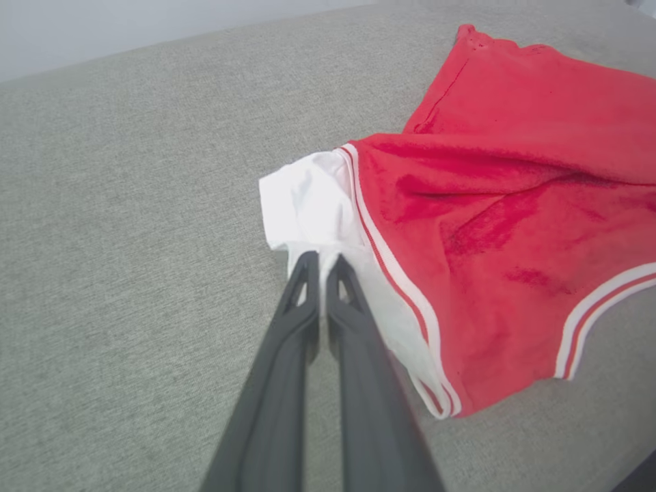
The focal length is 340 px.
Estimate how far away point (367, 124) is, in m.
0.269
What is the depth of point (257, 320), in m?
0.184
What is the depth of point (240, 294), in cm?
19.0
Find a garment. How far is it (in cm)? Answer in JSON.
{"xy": [549, 192], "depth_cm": 24.2}
